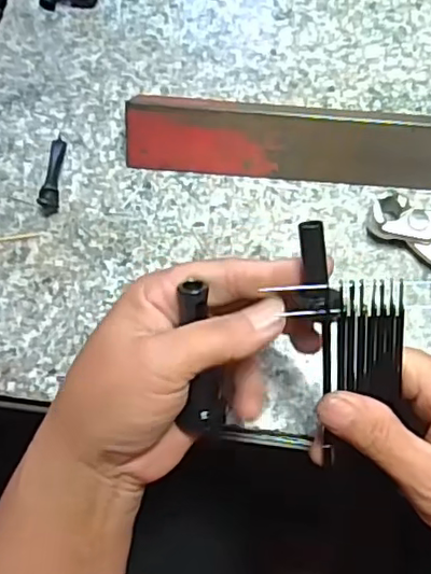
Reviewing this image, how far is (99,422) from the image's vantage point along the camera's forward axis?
10.03 inches

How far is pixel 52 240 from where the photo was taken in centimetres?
37.6

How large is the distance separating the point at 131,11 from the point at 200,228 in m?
0.164

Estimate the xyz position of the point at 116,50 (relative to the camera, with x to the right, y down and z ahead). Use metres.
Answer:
(-0.061, -0.148, 0.428)

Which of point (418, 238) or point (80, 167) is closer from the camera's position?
point (418, 238)

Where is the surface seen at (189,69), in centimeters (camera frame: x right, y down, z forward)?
(-1.6, -13.4, 42.0)

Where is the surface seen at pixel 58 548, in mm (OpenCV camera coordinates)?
(-67, 111, 269)

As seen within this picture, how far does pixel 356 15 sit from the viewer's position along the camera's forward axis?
0.433 metres

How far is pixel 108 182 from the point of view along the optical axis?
39.1cm

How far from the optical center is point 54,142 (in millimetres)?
396

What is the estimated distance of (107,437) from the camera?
0.839 feet

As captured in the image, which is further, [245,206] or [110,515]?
[245,206]

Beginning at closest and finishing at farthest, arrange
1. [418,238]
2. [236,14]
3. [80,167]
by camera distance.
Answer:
[418,238]
[80,167]
[236,14]

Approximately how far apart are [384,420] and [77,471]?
0.422 feet

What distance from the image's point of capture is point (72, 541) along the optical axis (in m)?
0.272

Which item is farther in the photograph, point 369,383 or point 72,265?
point 72,265

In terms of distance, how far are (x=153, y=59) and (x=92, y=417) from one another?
10.09 inches

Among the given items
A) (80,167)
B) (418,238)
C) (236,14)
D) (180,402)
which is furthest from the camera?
(236,14)

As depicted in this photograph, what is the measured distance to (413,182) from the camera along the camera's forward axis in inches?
15.09

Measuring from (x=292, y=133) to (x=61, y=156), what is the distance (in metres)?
0.135

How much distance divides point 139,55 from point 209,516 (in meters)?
0.309

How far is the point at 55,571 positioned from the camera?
0.271m

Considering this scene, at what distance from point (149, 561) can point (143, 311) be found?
22.7 centimetres
